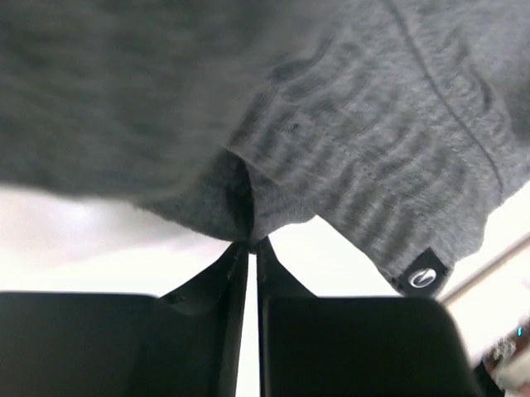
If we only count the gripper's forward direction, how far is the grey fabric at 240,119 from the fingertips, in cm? 2.5
